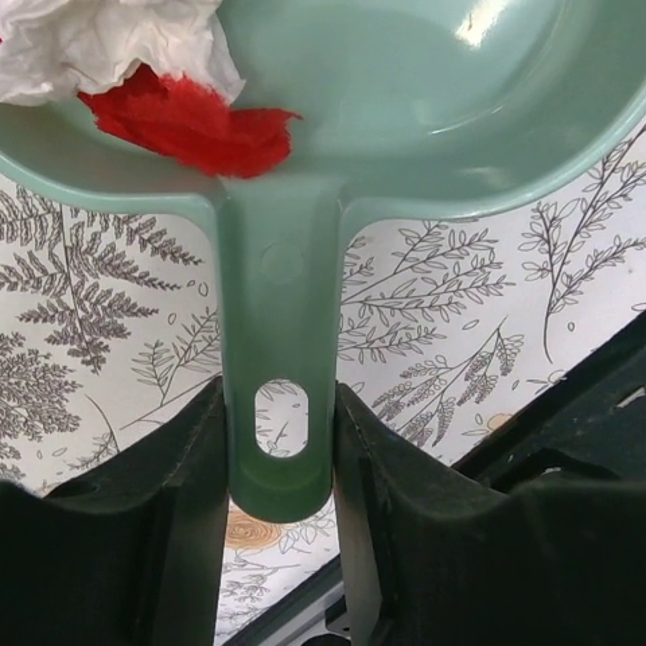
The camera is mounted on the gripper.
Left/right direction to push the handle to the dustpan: right.
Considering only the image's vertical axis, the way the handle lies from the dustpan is down.
